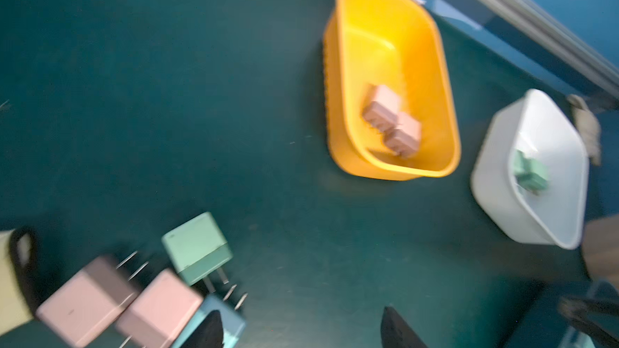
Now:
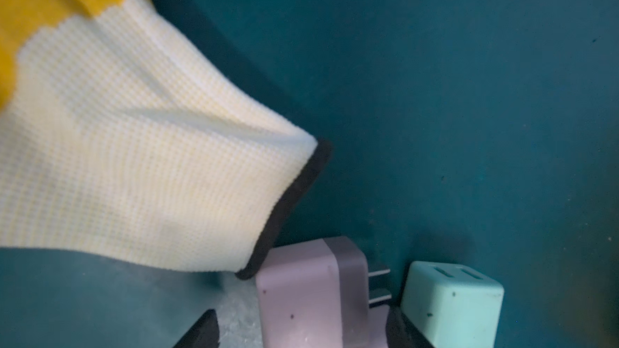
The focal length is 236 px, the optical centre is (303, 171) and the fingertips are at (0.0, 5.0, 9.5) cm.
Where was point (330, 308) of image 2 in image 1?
[95, 293]
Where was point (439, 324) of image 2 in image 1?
[175, 255]
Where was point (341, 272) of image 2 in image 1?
[88, 274]
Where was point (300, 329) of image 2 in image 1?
[83, 315]
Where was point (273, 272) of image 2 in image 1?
[47, 302]
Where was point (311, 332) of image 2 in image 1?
[91, 312]
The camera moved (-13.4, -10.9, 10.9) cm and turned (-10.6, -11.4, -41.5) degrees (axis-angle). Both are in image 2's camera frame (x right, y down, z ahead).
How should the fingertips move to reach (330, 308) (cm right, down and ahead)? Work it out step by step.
Match in image 1: (95, 293)
Lens distortion: small
Without the rotation = (95, 293) rotated by (10.6, 11.4, 41.5) degrees = (158, 109)
Parallax in y = 109 - 308 = -199 px
Pixels from centre = 109 - 171 = -62 px
Depth = (focal length · move down - pixels from centre · move ahead) / parallax = (236 · (-10.9) - (-62) · 10.9) / (-199) = (-2572.4 - (-675.8)) / (-199) = -1896.6 / (-199) = 9.5 cm
Right of the camera ≈ 1.1 cm
Down from the camera ≈ 5.2 cm
From the fingertips = (right, down, depth) - fingertips = (1.1, 5.2, 9.5) - (0.0, 5.0, 9.5) = (1.1, 0.2, 0.0) cm
Would closing now pinch that exact spot? yes
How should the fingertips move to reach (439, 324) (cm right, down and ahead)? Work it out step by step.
Match in image 1: (175, 255)
Lens distortion: small
Without the rotation = (175, 255) rotated by (10.6, 11.4, 41.5) degrees = (222, 128)
Parallax in x = 222 - 439 = -217 px
Pixels from centre = 222 - 303 = -81 px
Depth = (focal length · move right - pixels from centre · move ahead) / parallax = (236 · (-13.4) - (-81) · 10.9) / (-217) = (-3162.4 - (-882.9)) / (-217) = -2279.5 / (-217) = 10.5 cm
Right of the camera ≈ 6.1 cm
Down from the camera ≈ 6.4 cm
From the fingertips = (right, down, depth) - fingertips = (6.1, 6.4, 10.5) - (0.0, 5.0, 9.5) = (6.1, 1.4, 1.0) cm
Would closing now pinch that exact spot? no
